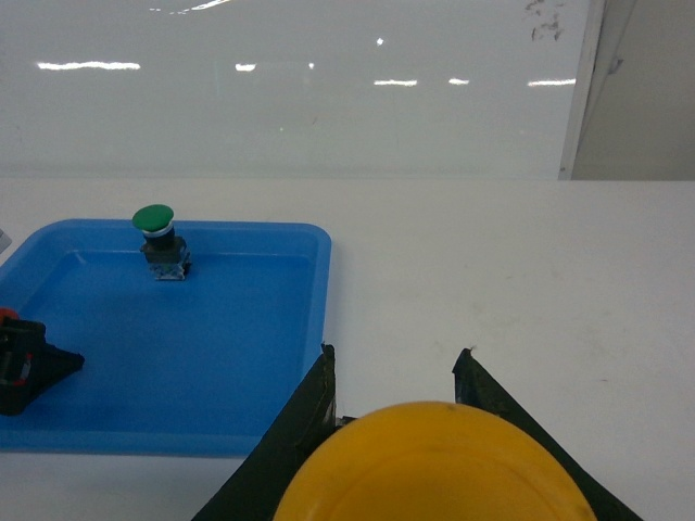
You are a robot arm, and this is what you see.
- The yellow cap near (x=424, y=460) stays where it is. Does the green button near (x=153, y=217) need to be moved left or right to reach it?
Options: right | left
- right
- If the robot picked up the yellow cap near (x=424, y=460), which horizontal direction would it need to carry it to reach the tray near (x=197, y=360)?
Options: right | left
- left
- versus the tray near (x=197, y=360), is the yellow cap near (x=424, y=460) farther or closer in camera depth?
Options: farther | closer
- closer
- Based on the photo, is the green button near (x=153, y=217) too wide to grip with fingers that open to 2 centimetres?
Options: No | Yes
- Yes
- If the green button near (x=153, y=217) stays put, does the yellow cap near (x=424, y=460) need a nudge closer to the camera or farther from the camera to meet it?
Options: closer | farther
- farther
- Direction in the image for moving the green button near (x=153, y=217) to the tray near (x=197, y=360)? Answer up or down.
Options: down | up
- down
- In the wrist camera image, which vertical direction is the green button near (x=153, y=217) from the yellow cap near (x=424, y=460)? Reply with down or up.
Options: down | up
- up
